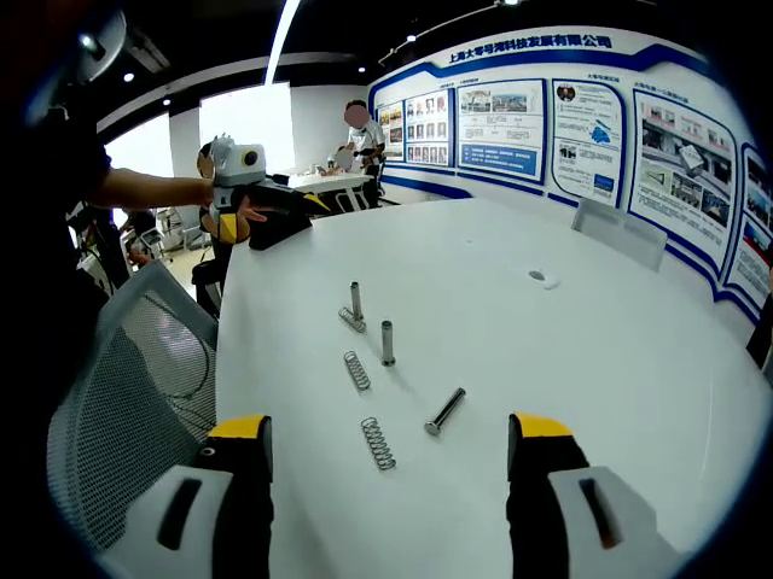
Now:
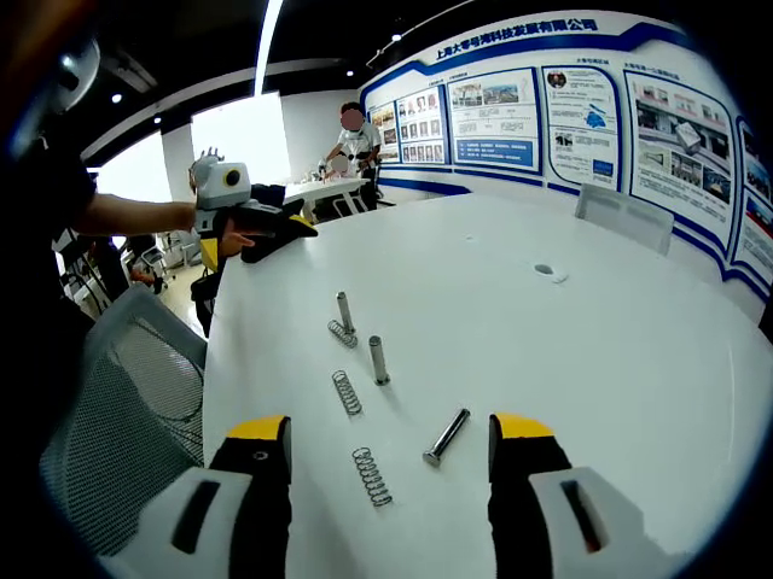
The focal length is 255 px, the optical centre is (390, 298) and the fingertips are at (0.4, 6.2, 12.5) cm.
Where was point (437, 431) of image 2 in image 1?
[438, 405]
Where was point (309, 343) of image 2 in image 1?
[321, 325]
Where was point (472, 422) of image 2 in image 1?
[468, 400]
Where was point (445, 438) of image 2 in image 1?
[444, 411]
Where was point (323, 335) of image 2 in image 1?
[333, 320]
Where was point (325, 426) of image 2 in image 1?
[335, 400]
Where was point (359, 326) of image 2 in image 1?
[368, 313]
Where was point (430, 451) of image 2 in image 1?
[431, 421]
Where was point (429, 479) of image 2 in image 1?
[430, 446]
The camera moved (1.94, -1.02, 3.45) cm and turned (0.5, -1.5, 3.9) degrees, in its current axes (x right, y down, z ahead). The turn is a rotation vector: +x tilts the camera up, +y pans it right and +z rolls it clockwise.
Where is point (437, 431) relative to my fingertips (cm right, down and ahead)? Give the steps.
In image 1: (438, 405)
Lens distortion: too large to triangulate
Depth by eye ≈ 20.3 cm
Right of the camera ≈ 4.2 cm
Down from the camera ≈ 11.8 cm
From the fingertips = (right, down, depth) - fingertips = (4.2, 11.8, 20.3) - (0.4, 6.2, 12.5) = (3.8, 5.6, 7.8) cm
Between the fingers? no
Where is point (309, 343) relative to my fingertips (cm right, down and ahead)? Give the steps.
In image 1: (321, 325)
Lens distortion: too large to triangulate
Depth by eye ≈ 32.4 cm
Right of the camera ≈ -10.8 cm
Down from the camera ≈ 5.9 cm
From the fingertips = (right, down, depth) - fingertips = (-10.8, 5.9, 32.4) - (0.4, 6.2, 12.5) = (-11.2, -0.3, 19.9) cm
Between the fingers? no
